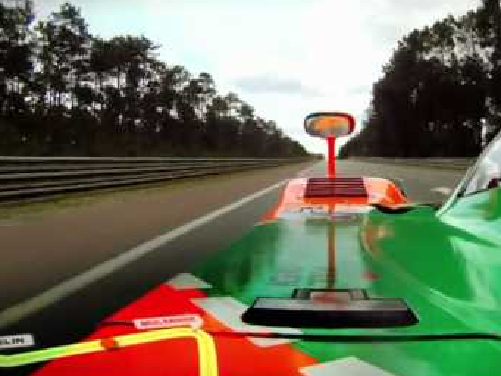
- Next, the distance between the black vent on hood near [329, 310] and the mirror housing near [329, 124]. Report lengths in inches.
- 50.1 inches
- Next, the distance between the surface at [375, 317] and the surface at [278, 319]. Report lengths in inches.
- 5.7 inches
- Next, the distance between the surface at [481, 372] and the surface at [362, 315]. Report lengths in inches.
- 7.2 inches
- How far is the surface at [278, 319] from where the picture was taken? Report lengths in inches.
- 31.0 inches
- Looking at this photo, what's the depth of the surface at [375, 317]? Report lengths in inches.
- 30.1 inches
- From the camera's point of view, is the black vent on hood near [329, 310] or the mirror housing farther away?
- the mirror housing
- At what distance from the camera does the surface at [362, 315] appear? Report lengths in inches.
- 30.2 inches
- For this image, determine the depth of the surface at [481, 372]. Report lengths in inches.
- 25.7 inches
